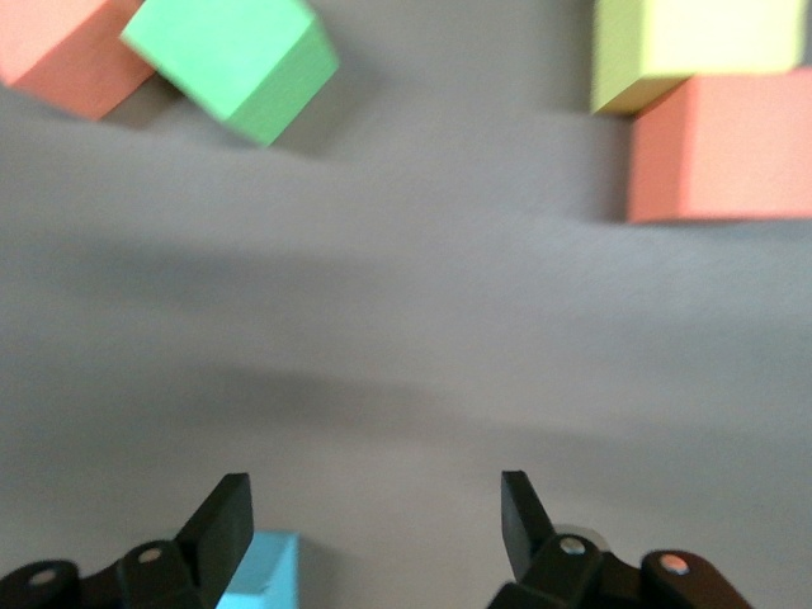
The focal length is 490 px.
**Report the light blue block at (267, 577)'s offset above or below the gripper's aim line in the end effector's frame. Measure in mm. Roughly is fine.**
94mm down.

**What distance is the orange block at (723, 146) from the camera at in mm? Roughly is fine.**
210mm.

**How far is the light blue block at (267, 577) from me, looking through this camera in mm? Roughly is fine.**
257mm.

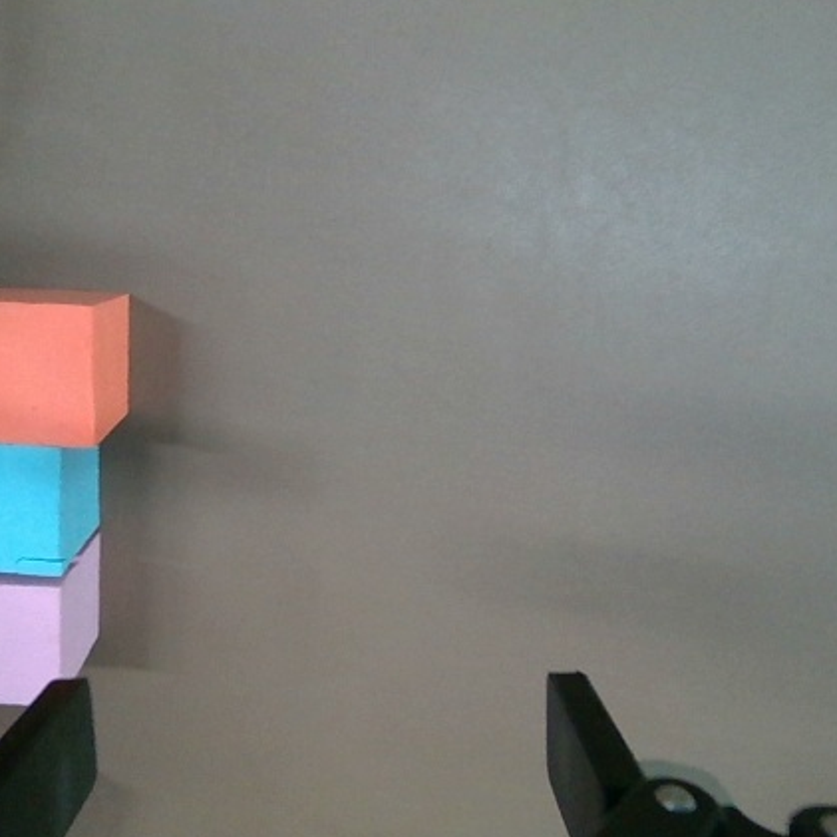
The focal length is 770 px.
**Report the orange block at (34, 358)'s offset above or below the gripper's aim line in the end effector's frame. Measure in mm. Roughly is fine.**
62mm up.

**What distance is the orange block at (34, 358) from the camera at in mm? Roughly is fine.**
312mm.

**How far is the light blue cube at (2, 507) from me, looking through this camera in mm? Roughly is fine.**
326mm.

